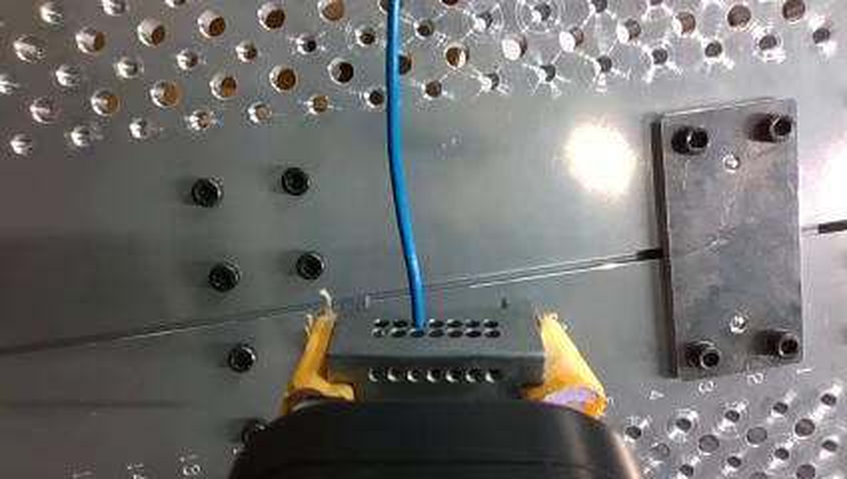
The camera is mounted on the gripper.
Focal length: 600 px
For a narrow frame that holds only half the photo, left or right, which half should go in so the dark bolted plate located at <734, 234> is excluded? Return JSON.
Answer: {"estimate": "left"}
Where would the dark bolted plate located at <734, 234> land, top or bottom, once the image is given a quarter-turn counterclockwise? Return JSON.
Answer: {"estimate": "top"}
